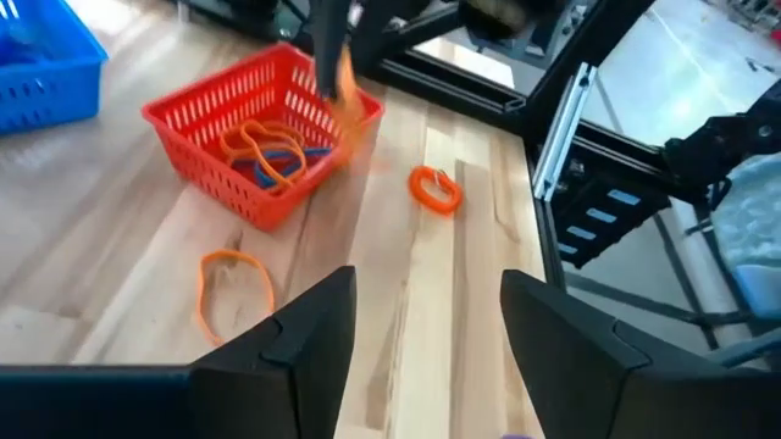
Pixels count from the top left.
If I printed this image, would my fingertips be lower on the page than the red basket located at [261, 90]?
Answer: yes
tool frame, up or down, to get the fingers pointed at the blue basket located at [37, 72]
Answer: up
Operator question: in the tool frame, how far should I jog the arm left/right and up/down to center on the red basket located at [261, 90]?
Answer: left: 12.9cm, up: 4.6cm
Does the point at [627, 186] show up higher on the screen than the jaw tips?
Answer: yes
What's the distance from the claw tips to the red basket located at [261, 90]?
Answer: 30.7cm
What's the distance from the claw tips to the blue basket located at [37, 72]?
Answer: 29.5cm
